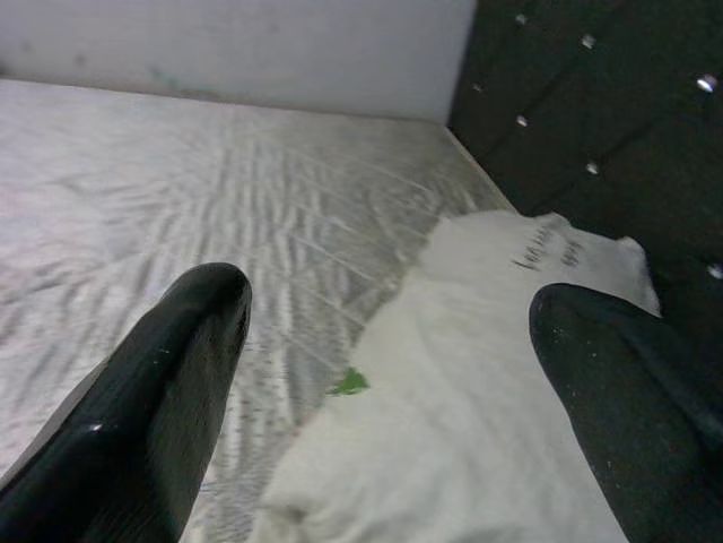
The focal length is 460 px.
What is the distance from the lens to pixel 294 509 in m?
0.368

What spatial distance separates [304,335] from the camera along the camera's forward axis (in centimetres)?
61.2

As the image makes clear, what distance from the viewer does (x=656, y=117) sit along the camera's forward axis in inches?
25.81

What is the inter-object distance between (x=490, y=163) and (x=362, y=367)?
814 mm

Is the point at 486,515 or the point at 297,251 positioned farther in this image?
the point at 297,251

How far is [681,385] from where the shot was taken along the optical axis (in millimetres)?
63

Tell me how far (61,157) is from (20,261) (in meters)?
0.337

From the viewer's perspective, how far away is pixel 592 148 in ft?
2.556

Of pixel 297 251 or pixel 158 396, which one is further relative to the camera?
pixel 297 251

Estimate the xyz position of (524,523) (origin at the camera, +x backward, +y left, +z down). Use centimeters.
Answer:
(-30.7, -10.7, 16.8)

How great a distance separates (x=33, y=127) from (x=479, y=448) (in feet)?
3.599

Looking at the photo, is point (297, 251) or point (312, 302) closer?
point (312, 302)

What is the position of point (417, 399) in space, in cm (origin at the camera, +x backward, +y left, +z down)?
(-38.3, -4.3, 10.6)

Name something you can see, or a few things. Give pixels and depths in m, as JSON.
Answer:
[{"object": "small green scrap", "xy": [351, 384], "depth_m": 0.423}]

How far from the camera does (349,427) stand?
38.2 cm

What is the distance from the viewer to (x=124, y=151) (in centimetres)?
94.2

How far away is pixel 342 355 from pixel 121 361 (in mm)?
537

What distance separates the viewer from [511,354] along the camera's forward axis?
0.408 meters
